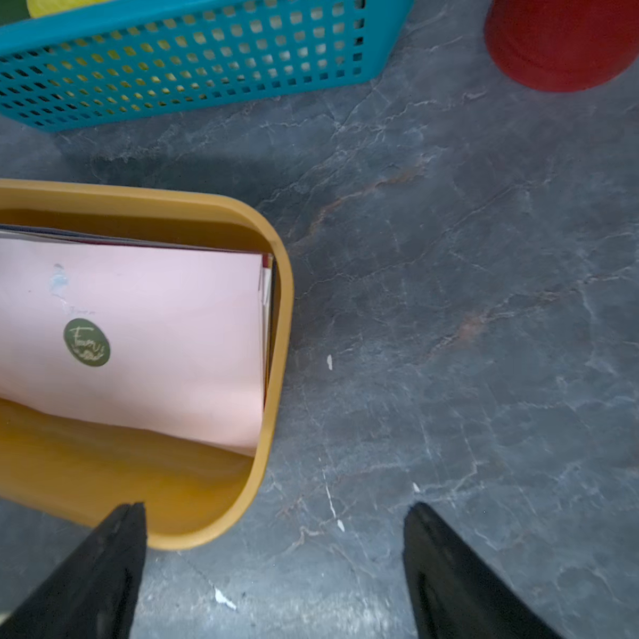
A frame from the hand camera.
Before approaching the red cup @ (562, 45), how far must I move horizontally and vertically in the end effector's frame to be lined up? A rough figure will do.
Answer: right by 16 cm, up by 13 cm
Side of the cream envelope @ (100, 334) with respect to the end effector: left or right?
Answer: left
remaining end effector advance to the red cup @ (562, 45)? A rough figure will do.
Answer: 18 cm
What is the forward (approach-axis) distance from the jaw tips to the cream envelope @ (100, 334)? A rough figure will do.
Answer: 12 cm
